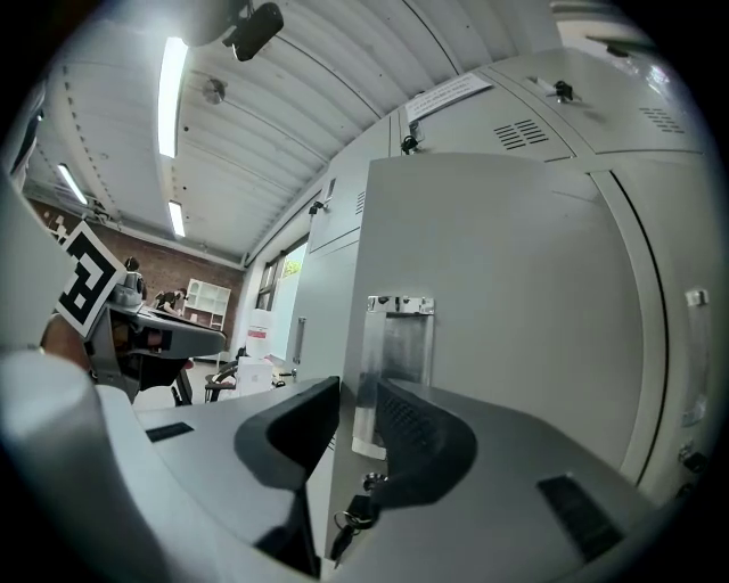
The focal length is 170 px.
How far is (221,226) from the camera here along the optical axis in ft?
8.374

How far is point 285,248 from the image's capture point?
290.5 centimetres

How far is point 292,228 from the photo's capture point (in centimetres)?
228.4

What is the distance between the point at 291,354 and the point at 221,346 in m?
0.244

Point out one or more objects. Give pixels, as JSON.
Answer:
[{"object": "door", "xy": [513, 320]}, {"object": "key", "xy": [349, 531]}, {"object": "metal handle plate", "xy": [394, 358]}]

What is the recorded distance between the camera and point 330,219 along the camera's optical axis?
0.419 metres

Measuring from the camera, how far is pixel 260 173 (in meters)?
1.614

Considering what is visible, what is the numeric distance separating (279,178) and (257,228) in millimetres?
1359

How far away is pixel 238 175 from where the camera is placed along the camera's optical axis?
1589 millimetres

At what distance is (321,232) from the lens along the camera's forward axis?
0.434m

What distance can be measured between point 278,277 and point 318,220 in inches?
109.05

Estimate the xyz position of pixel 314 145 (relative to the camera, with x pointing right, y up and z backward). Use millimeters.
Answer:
(-462, 1445, -1336)

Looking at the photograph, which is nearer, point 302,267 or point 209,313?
point 302,267

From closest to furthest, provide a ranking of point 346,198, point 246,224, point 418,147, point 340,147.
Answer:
1. point 418,147
2. point 346,198
3. point 340,147
4. point 246,224

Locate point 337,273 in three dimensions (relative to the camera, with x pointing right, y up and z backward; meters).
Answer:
(-0.049, 0.038, -0.332)

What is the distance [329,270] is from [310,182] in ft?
6.386

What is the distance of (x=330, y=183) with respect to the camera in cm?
49.5

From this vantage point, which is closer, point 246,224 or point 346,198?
point 346,198
